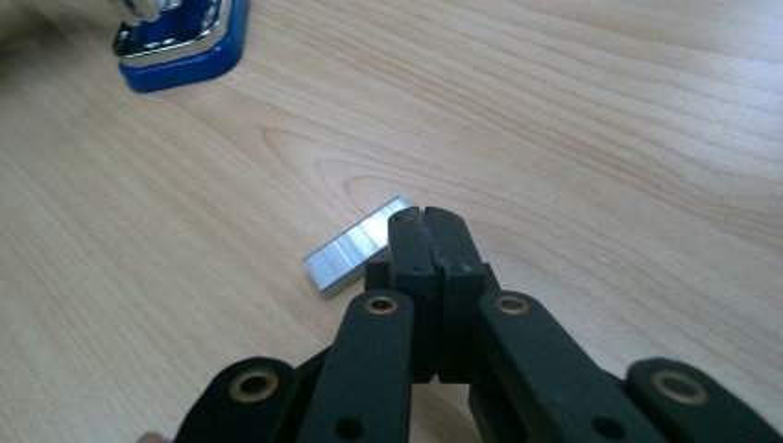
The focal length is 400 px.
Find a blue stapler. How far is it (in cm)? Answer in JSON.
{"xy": [180, 35], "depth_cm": 17.5}
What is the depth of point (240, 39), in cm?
18.9
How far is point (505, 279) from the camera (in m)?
0.114
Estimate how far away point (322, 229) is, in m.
0.132
